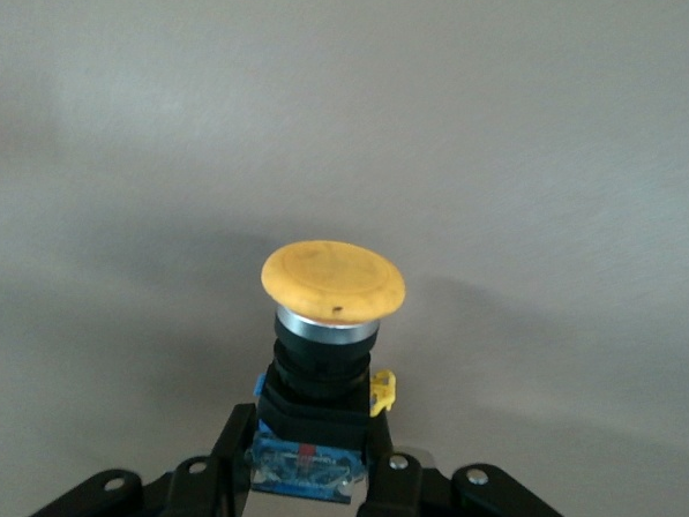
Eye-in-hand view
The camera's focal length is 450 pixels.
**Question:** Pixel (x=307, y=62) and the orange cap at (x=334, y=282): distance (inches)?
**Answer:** ~5.2 in.

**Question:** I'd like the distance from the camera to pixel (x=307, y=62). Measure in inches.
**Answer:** ~8.3 in.

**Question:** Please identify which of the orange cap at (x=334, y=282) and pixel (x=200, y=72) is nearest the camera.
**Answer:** The orange cap at (x=334, y=282).

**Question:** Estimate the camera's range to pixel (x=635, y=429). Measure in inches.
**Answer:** ~7.7 in.

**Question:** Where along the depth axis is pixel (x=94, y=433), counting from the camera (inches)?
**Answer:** ~9.6 in.

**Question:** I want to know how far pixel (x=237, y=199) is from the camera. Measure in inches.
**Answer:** ~8.7 in.

